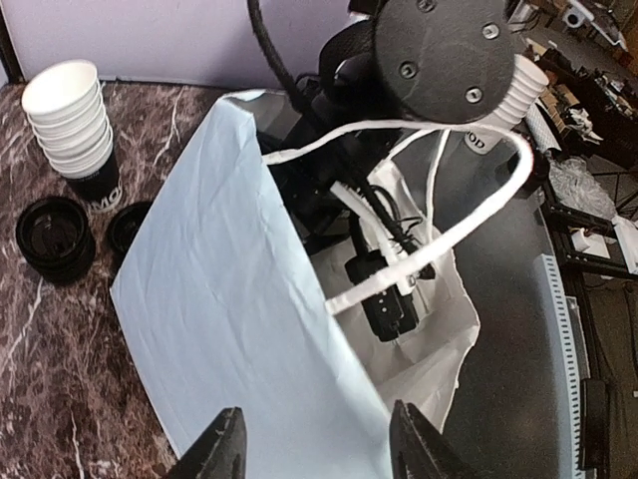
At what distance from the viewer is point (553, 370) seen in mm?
429

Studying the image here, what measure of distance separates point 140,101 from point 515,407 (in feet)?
2.597

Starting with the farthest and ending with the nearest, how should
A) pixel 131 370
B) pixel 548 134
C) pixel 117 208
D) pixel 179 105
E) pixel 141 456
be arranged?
pixel 548 134, pixel 179 105, pixel 117 208, pixel 131 370, pixel 141 456

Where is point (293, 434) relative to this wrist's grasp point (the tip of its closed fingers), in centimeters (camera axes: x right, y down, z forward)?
(-1.1, 4.1, 5.7)

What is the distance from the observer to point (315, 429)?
0.140m

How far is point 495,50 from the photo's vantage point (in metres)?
0.102

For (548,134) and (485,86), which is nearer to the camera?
(485,86)

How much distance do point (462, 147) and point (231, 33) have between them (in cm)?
50.4

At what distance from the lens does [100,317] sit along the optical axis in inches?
13.82

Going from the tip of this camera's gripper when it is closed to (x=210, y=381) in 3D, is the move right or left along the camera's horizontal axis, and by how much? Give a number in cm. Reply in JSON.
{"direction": "left", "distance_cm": 6.5}

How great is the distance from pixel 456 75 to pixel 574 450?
0.603m

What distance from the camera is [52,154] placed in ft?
0.950

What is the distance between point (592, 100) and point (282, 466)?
12.918 feet

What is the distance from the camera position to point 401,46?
10.4cm

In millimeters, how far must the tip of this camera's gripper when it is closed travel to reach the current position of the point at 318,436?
58

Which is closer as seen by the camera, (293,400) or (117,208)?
(293,400)

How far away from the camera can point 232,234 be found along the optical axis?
0.568 feet

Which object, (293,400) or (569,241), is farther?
(569,241)

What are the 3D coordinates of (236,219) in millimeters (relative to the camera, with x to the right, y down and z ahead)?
(-37, -11, 171)

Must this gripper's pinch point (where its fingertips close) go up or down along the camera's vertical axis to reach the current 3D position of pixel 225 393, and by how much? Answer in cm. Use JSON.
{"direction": "down", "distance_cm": 3.7}

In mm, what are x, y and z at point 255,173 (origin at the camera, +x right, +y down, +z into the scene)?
(-27, -33, 162)

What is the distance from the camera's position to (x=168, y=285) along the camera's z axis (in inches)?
8.84

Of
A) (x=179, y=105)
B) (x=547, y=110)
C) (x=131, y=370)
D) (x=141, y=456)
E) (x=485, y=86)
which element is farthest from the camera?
(x=547, y=110)

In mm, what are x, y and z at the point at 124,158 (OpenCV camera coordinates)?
(-290, -129, 467)

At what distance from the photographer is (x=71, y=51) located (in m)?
0.545

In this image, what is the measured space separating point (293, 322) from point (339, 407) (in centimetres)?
4.1

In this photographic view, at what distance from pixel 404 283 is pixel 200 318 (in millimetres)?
122
